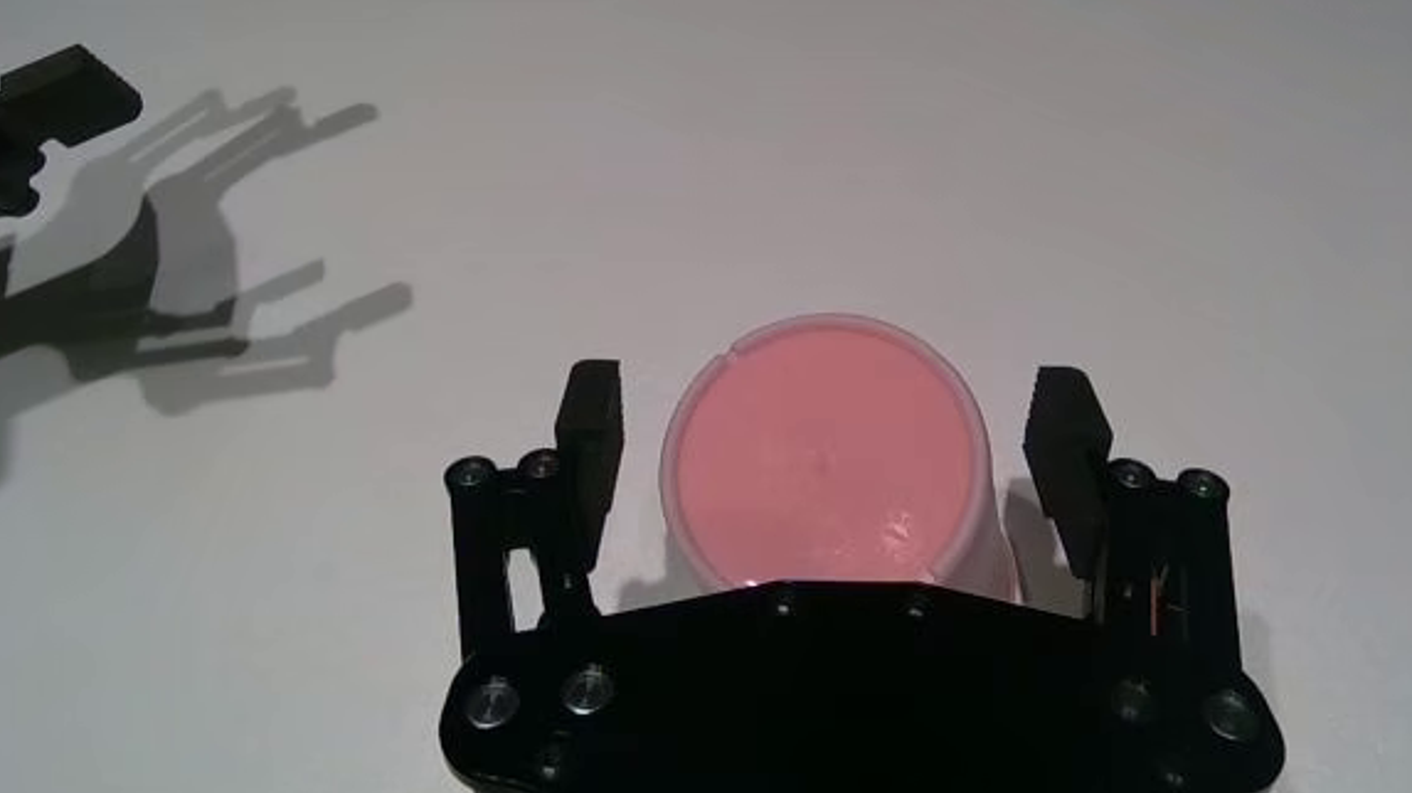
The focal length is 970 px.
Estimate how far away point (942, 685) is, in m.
0.10
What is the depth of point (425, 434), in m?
0.27
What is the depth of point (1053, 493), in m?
0.16
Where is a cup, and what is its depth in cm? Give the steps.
Location: (824, 454)
Endpoints: (664, 446), (991, 460)
Apparent size = sqrt((991 - 664)^2 + (460 - 446)^2) = 327 px
True size ≈ 5.3 cm
Depth = focal length * true size / apparent size = 970 * 5.3 / 327 = 15.7 cm
